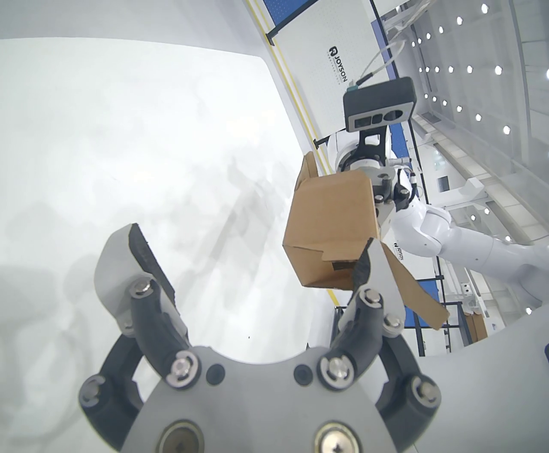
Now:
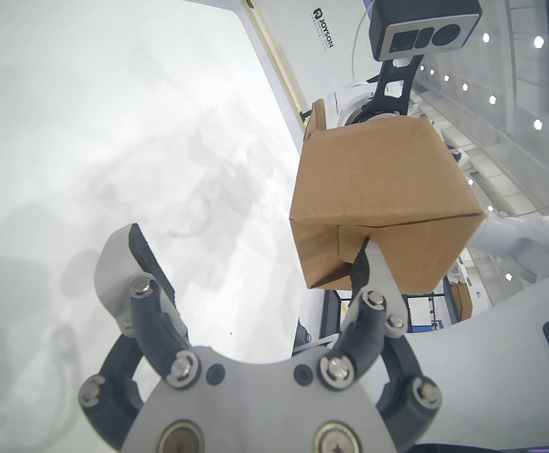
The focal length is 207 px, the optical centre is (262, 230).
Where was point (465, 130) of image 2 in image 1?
[479, 159]
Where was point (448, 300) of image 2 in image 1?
[463, 331]
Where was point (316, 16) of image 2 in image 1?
[332, 53]
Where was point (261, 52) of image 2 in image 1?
[279, 85]
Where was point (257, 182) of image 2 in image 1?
[277, 203]
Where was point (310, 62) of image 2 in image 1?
[325, 95]
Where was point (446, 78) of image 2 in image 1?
[458, 108]
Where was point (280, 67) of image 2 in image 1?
[297, 99]
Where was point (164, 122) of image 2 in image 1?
[206, 151]
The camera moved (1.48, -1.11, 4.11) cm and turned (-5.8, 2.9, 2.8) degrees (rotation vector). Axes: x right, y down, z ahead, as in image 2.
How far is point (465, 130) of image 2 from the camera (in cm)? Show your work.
Match in image 1: (479, 159)
Lens distortion: too large to triangulate
Depth ≈ 452.7 cm
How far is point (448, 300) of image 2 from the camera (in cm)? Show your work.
Match in image 1: (463, 331)
Lens distortion: too large to triangulate
Depth ≈ 156.0 cm
